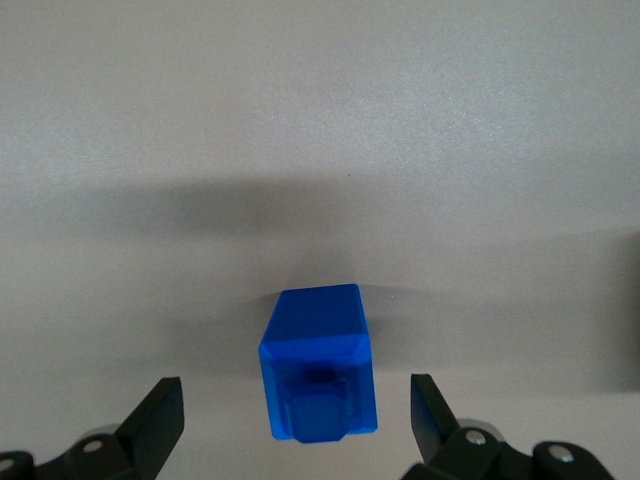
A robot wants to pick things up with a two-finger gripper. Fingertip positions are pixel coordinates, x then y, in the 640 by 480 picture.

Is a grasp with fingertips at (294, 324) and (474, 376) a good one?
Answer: No

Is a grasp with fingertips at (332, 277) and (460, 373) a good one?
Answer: No

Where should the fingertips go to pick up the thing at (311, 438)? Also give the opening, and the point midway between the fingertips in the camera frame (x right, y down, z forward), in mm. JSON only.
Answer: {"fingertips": [[246, 375], [395, 361]], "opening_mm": 69, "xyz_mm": [-2, 59, 177]}

